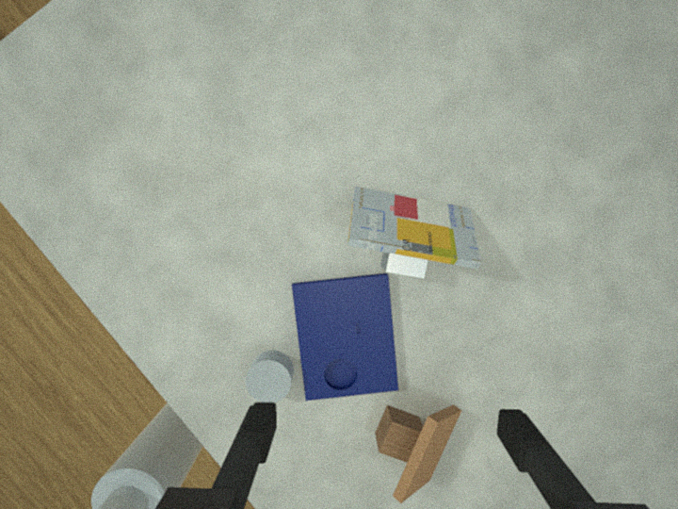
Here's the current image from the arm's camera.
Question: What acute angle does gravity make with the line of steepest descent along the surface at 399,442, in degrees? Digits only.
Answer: 90

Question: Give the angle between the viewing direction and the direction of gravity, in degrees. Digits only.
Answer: 6

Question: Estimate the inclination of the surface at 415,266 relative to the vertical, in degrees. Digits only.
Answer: 90

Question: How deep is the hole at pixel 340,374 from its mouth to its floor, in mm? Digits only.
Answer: 10

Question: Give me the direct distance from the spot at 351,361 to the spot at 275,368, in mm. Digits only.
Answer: 89

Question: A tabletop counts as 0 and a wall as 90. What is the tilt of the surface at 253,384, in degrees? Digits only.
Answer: 0

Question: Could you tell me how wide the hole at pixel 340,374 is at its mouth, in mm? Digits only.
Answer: 40

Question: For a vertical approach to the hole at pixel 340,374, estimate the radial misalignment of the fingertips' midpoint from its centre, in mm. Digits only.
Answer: 109

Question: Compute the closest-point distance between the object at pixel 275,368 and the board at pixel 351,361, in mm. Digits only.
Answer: 11

